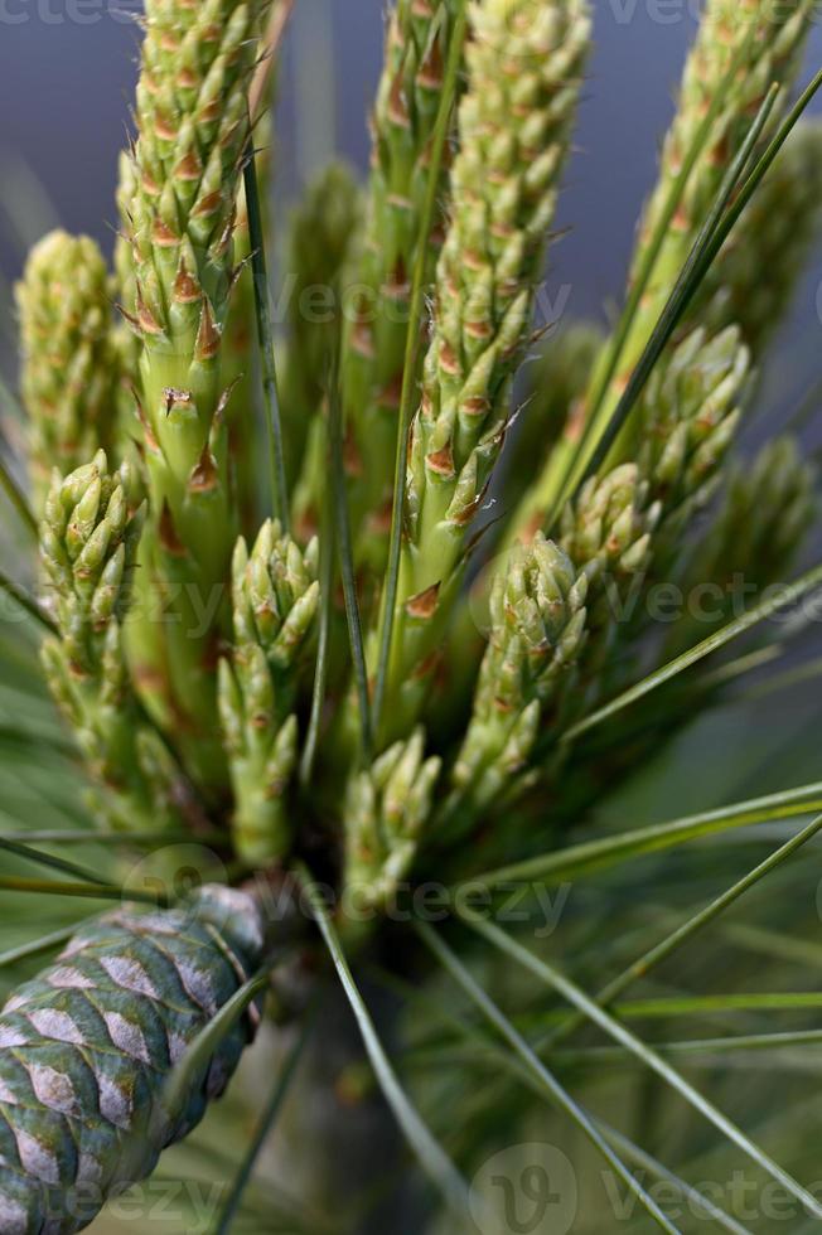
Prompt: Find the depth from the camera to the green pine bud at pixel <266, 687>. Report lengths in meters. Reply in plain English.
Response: Seen from the camera, the green pine bud at pixel <266, 687> lies at a depth of 0.192 m.

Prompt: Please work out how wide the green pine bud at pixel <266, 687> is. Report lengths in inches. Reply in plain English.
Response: From the image, the width of the green pine bud at pixel <266, 687> is estimated at 0.3 in.

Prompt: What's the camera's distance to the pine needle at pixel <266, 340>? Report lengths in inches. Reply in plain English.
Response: Seen from the camera, the pine needle at pixel <266, 340> lies at a depth of 6.9 in.

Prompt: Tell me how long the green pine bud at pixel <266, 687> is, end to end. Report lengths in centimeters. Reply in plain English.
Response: End to end, the green pine bud at pixel <266, 687> spans about 3.8 cm.

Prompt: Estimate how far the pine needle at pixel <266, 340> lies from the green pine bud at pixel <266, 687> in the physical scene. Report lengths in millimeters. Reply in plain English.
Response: The Euclidean distance from the green pine bud at pixel <266, 687> to the pine needle at pixel <266, 340> measures 40 mm.

